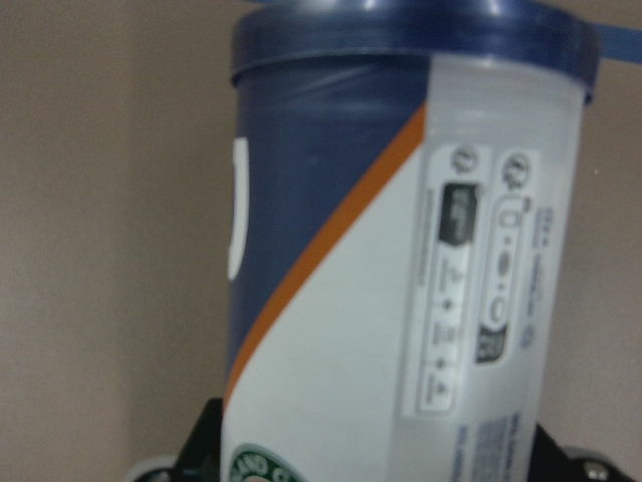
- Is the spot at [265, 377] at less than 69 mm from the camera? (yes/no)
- no
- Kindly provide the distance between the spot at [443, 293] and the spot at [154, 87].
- 110 mm
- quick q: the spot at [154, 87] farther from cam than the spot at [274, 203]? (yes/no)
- yes
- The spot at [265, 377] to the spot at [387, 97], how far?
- 55 mm
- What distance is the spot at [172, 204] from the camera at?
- 146 mm
